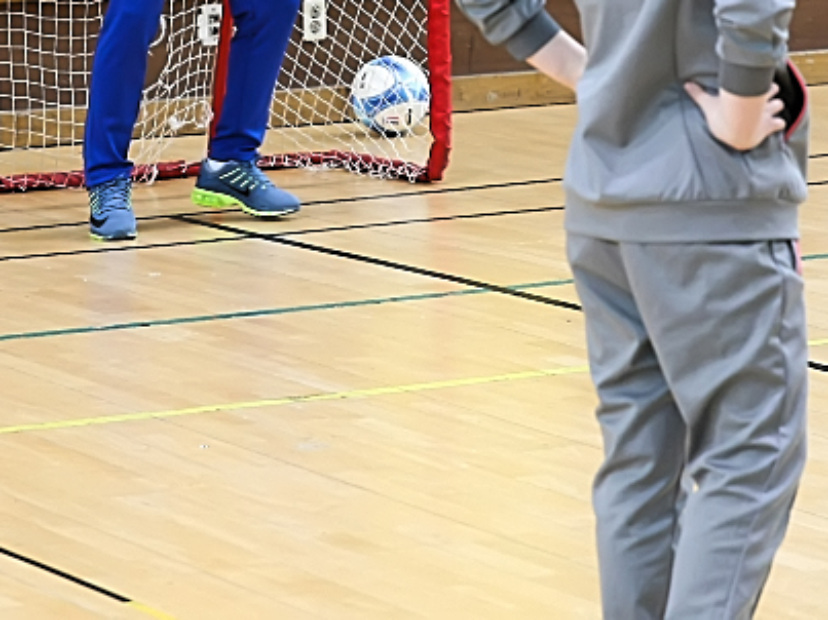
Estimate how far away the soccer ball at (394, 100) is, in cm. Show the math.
Opposite edges: (389, 54), (389, 137)
Physical size ≈ 21.6 cm
Size in the image = 137 − 54 = 83 px
Focal length ≈ 4650 px
Depth = focal length × physical size / size in the image = 4650 × 21.6 / 83 = 1210.1 cm
